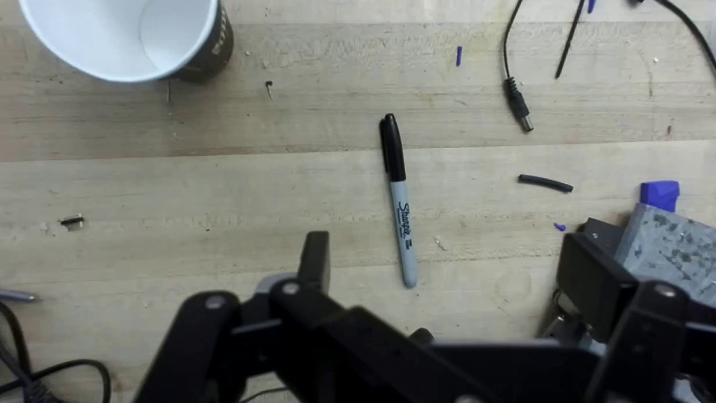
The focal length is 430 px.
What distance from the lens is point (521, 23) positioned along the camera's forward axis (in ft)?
1.059

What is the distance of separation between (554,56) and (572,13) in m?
0.034

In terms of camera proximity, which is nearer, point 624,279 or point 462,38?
point 624,279

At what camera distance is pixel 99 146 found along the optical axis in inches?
12.36

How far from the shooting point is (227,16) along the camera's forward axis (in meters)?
0.307

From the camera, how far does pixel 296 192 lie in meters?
0.329

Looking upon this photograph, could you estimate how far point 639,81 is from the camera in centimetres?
33.6

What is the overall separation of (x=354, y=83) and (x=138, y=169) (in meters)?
0.172

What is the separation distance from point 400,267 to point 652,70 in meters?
0.254

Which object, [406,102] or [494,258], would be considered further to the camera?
[494,258]

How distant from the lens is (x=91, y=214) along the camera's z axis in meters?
0.320

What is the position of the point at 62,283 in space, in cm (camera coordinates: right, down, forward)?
(-22.2, 6.2, 32.6)

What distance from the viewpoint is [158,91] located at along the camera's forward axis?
0.311 m

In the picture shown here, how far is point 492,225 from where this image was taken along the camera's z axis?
1.130 feet

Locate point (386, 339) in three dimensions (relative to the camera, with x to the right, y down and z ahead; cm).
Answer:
(0.6, 2.9, 8.8)

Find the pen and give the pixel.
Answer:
[400,214]

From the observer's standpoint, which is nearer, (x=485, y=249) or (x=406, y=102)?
(x=406, y=102)

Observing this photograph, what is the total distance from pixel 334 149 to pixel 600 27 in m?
0.225
